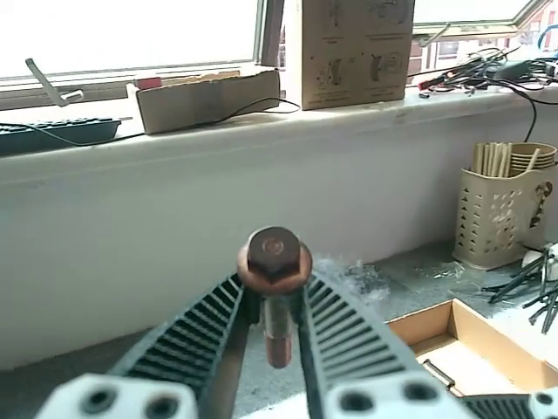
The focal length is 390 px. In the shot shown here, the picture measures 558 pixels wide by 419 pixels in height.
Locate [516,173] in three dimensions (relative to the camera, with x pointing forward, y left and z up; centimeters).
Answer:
(61.6, -37.0, 5.5)

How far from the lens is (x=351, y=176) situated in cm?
61.7

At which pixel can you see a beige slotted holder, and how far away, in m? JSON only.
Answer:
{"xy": [510, 205], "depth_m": 0.598}

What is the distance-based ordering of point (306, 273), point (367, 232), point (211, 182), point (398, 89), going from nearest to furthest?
1. point (306, 273)
2. point (211, 182)
3. point (398, 89)
4. point (367, 232)

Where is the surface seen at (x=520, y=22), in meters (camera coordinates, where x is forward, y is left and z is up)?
(0.924, -0.568, 0.437)

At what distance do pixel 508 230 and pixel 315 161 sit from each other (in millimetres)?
324

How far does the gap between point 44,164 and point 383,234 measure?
0.514 m

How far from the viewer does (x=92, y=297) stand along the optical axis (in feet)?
1.713

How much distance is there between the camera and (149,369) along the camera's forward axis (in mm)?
87

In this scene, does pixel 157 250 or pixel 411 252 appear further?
pixel 411 252

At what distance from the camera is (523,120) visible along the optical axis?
71.8cm

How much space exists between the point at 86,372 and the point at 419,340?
1.369 feet

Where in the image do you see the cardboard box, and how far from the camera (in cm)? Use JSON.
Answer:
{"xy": [488, 335], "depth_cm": 44.8}

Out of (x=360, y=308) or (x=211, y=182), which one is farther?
(x=211, y=182)

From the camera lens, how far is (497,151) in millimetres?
609

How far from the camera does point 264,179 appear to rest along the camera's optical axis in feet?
1.837

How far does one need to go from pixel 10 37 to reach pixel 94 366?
0.503 m

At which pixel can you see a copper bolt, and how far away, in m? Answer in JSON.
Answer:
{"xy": [275, 289], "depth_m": 0.115}

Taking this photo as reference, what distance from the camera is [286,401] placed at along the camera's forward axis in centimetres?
42.9

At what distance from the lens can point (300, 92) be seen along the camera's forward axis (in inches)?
21.55
